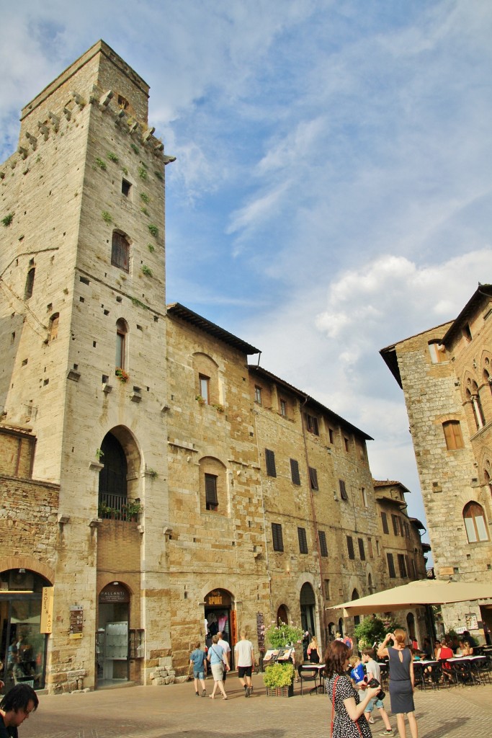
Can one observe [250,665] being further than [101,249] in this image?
No

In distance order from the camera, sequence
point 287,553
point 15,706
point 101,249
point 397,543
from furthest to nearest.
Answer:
1. point 397,543
2. point 287,553
3. point 101,249
4. point 15,706

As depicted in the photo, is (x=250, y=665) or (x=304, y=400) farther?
(x=304, y=400)

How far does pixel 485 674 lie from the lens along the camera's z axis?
1389 centimetres

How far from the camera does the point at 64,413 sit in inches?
627

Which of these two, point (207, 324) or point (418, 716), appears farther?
point (207, 324)

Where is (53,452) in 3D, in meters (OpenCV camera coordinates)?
(-5.34, 2.31, 15.64)

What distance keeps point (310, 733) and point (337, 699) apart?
13.7 ft

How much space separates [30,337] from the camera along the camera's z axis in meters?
18.6

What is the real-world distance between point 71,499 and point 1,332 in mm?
7958

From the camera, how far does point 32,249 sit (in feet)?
68.1

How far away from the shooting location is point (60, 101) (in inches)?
942

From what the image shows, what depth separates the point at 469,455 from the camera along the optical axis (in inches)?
856

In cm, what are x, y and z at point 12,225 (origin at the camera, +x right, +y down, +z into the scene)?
(-943, -581, 2277)

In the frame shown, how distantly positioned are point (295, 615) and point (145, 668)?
872 cm

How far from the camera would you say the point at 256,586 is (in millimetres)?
21203

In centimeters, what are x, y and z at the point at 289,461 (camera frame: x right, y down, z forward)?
(201, 429, 2614)

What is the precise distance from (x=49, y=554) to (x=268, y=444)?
483 inches

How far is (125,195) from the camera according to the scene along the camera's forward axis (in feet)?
72.5

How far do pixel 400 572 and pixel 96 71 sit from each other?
32237 millimetres

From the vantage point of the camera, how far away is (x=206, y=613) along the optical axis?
63.2 ft

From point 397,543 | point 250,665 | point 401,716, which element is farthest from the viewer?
point 397,543

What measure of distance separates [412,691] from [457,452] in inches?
635
